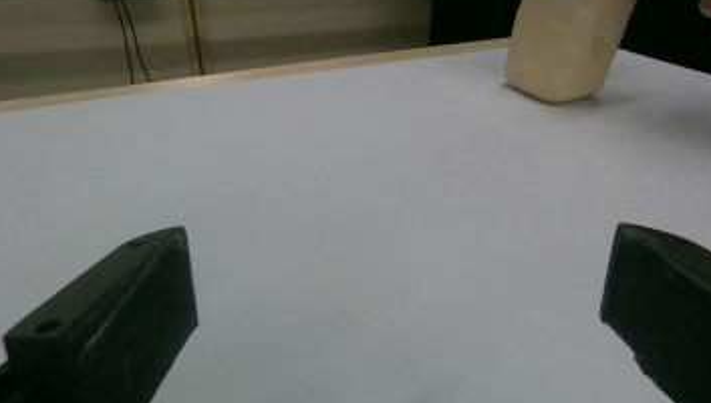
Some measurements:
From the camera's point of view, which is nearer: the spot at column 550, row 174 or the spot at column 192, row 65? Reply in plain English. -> That's the spot at column 550, row 174.
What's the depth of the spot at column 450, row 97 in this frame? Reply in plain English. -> Approximately 44 cm.
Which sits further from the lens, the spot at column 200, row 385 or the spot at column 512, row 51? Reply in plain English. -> It's the spot at column 512, row 51.
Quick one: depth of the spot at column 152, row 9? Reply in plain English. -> Roughly 130 cm.
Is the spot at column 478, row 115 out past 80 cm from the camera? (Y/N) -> N
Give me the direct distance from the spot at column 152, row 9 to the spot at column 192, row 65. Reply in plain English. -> 20 cm or so.
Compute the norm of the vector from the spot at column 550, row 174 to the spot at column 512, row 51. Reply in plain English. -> It's about 18 cm.
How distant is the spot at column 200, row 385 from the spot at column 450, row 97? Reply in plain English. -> Just about 35 cm.
